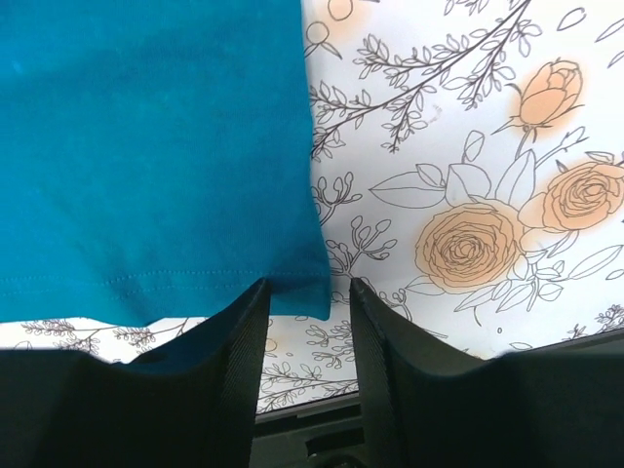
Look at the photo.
Input: Please report the distance between the lens and the surface at (129, 184). Tell me briefly.
Output: The depth of the surface at (129, 184) is 135 mm.
Input: how far is the surface at (277, 131) from the surface at (461, 281) in real life
Use a full sentence.
Output: As the crow flies, the surface at (461, 281) to the surface at (277, 131) is 92 mm.
Input: Roughly how far is the surface at (129, 184) from the surface at (504, 151) in the actual scene? Use a full sentence.
Output: Taking depth into account, the surface at (129, 184) and the surface at (504, 151) are 128 mm apart.
Input: please estimate depth for the surface at (504, 151)
Use a full sentence.
Output: The photo places the surface at (504, 151) at a depth of 123 mm.
Input: what is distance of the surface at (461, 281) to the camera
Use a full sentence.
Output: In this image, the depth of the surface at (461, 281) is roughly 152 mm.
